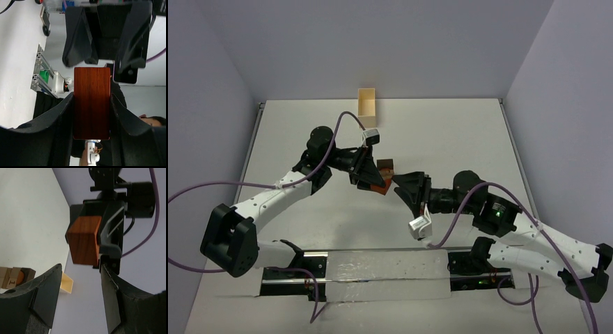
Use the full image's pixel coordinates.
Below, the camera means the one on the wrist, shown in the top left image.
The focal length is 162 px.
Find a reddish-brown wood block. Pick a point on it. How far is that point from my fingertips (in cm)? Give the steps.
Where the fingertips would meet: at (92, 94), depth ≈ 14.9 cm
Reddish-brown wood block: at (91, 103), depth ≈ 12.6 cm
Forward = object depth - fingertip depth = 12.6 - 14.9 = -2.3 cm
Right of the fingertips ≈ 0.1 cm
Down from the fingertips ≈ 0.4 cm
Distance = sqrt(forward^2 + right^2 + down^2) = sqrt((-2.3)^2 + 0.1^2 + 0.4^2) = 2.3 cm
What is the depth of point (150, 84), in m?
2.586
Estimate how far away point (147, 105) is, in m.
2.624
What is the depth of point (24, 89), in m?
0.693
